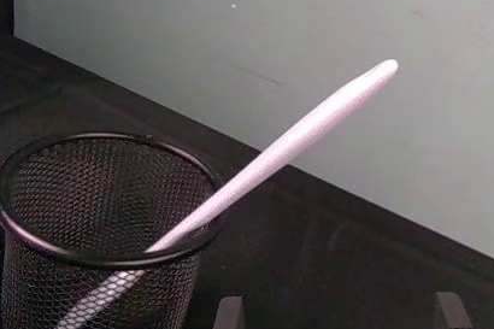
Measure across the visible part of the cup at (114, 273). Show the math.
Actual size ~ 7.5 cm
Endpoints: (2, 284), (197, 266)
Size in pixels = sqrt((197 - 2)**2 + (284 - 266)**2) = 196 px
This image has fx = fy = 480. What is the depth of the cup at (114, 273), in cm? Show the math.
Depth = focal length * actual size / size in pixels = 480 * 7.5 / 196 = 18.4 cm
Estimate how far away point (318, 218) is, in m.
0.388
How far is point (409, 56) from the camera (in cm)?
68.4
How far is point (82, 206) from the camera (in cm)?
22.9
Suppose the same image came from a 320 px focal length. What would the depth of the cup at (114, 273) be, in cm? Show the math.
Depth = focal length * actual size / size in pixels = 320 * 7.5 / 196 = 12.2 cm
